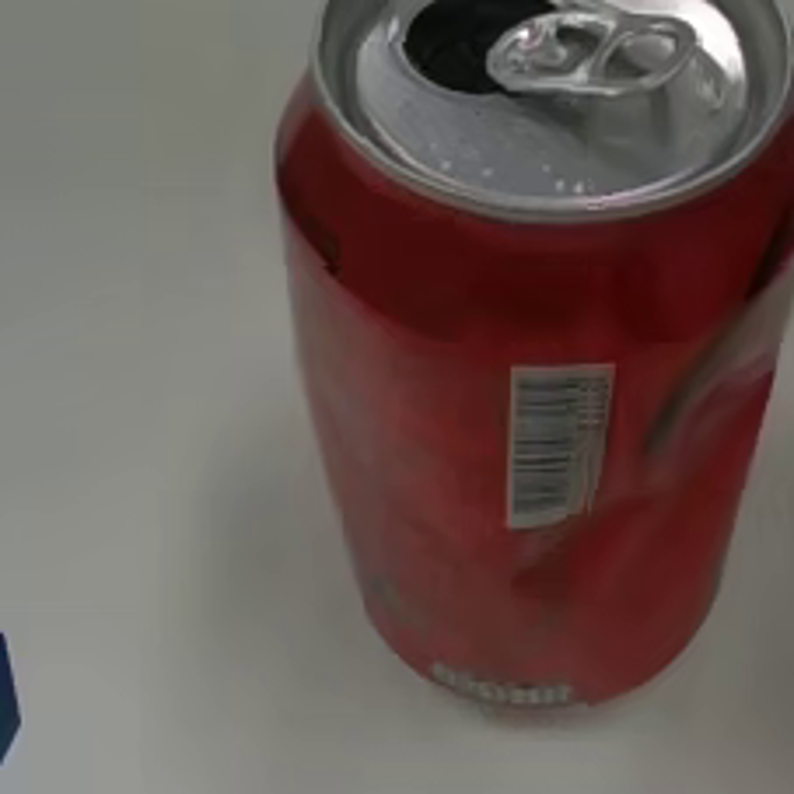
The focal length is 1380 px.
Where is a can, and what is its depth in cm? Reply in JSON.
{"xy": [547, 246], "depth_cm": 14.5}
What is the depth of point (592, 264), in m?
0.15
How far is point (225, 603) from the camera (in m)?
0.24
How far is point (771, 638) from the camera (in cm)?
23.8
